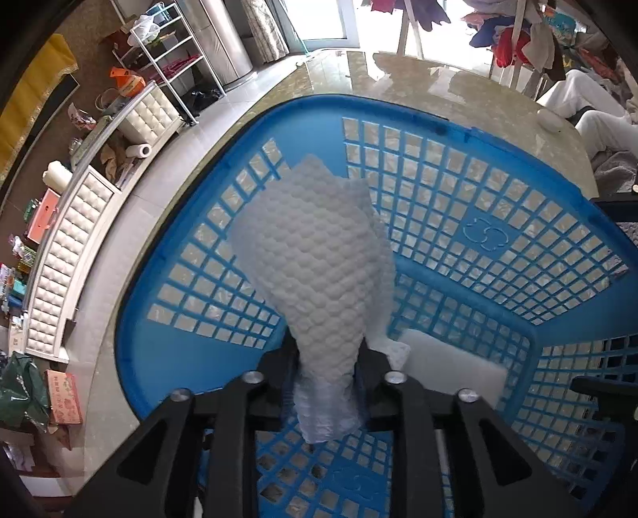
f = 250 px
The range from the camera to the blue lattice basket at pixel (498, 238) is 11.7 cm.
The camera is separated from the white textured foam sheet at pixel (314, 262) by 9.4 cm.
The camera is separated from the white foam block at pixel (455, 370) by 15.2 cm.
The range offset of the surface at (472, 331) beyond the surface at (296, 247) is 7.0 cm.
Out of the surface at (200, 182) and the surface at (493, 372), closest to the camera is the surface at (200, 182).
A string stretched from the surface at (493, 372) to the white foam block at pixel (455, 370) would measure 3.7 cm.
